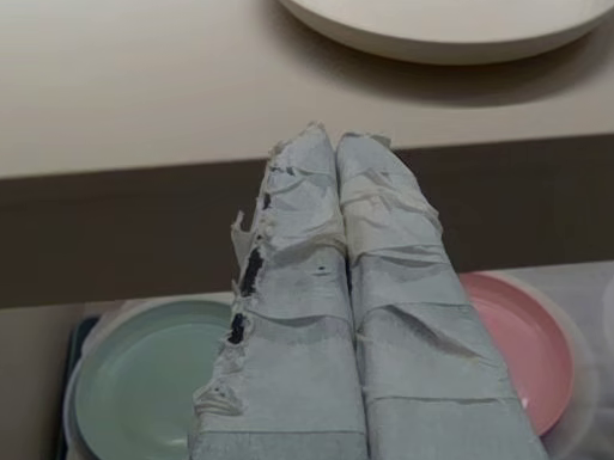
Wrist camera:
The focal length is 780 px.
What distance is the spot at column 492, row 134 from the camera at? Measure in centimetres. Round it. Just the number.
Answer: 35
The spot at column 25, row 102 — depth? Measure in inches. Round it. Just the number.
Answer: 14
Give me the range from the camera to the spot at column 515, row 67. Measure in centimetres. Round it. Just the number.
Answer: 38
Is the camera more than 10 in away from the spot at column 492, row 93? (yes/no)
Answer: yes
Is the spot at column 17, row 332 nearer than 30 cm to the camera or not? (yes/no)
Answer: no
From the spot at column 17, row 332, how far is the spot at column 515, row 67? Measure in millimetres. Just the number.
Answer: 446
